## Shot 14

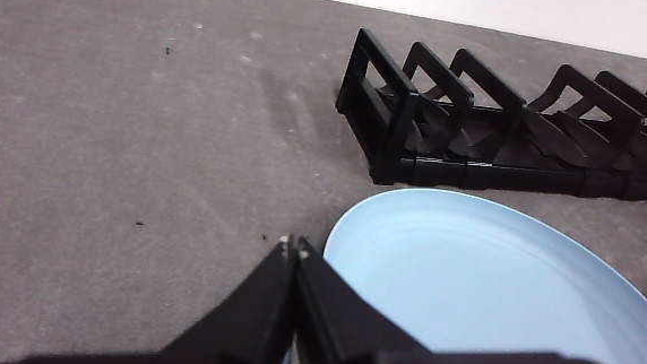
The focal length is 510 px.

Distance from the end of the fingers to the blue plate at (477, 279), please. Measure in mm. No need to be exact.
227
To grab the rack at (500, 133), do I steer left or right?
right
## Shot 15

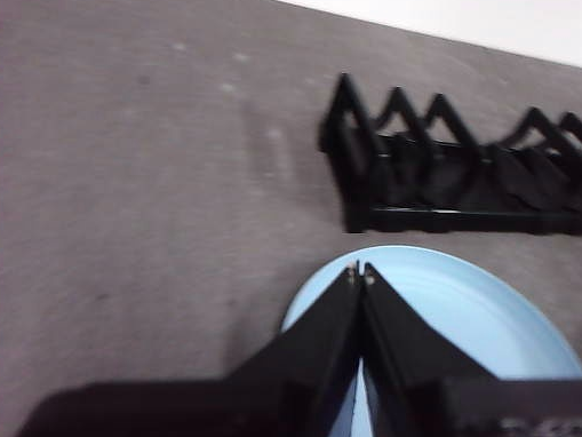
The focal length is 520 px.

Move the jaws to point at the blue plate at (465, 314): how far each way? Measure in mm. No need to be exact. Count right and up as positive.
[77, -154]
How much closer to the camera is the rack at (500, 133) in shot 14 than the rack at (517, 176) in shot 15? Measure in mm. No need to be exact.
120
